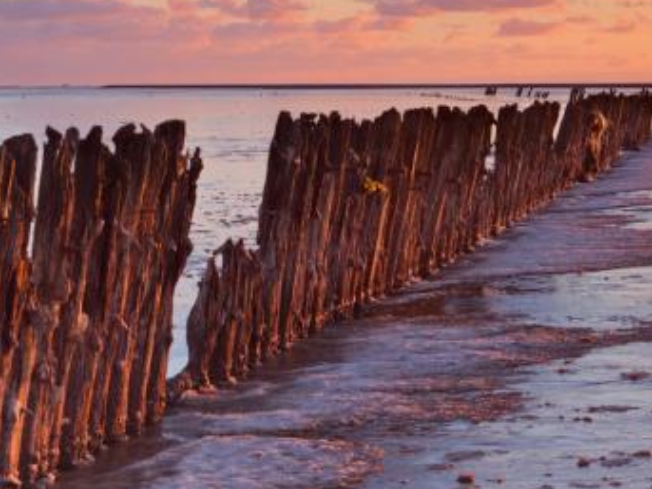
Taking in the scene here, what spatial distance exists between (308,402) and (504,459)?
2.27 meters

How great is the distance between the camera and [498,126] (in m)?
24.5

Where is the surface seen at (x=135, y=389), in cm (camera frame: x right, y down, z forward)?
(-112, 85, 1032)

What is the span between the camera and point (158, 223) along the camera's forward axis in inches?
408

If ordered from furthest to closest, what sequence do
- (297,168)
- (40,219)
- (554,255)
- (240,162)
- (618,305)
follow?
(240,162)
(554,255)
(618,305)
(297,168)
(40,219)

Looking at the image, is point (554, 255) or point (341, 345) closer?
point (341, 345)

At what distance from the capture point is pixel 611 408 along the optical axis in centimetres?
1089

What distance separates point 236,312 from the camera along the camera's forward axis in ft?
40.4

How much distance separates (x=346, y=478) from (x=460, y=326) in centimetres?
604

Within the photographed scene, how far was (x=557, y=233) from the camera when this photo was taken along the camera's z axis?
24328mm

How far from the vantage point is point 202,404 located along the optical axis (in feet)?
37.5

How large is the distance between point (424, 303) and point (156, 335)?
6591 millimetres

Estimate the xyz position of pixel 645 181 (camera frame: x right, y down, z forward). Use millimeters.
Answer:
(6602, -1297, 36071)

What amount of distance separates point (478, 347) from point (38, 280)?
19.1ft

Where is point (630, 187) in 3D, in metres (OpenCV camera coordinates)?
(6.00, -1.13, 34.45)

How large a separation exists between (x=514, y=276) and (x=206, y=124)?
55.5m

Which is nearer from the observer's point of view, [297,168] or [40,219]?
[40,219]

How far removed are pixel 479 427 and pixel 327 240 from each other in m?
4.54

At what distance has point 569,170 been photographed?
114 ft

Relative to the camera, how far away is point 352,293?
51.6ft

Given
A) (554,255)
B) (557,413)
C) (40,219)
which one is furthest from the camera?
(554,255)

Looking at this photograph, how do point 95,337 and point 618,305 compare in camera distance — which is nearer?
point 95,337

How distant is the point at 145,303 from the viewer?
10205 millimetres
